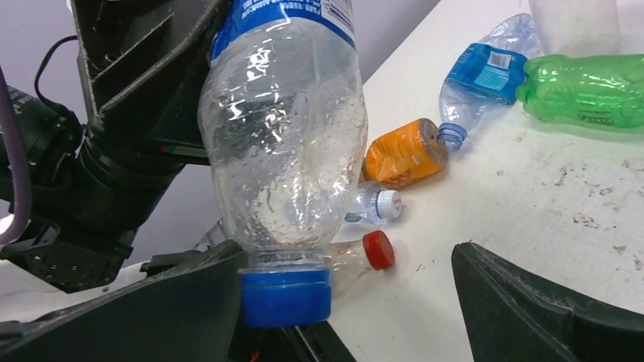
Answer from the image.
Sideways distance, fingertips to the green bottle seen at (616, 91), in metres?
0.223 metres right
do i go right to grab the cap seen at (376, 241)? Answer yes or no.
yes
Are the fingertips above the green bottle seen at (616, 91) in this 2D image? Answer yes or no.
no
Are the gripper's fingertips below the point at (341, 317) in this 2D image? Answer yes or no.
no
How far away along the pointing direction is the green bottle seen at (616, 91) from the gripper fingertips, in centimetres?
about 19.0 centimetres
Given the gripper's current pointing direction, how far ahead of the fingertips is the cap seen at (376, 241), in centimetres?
about 13.1 centimetres
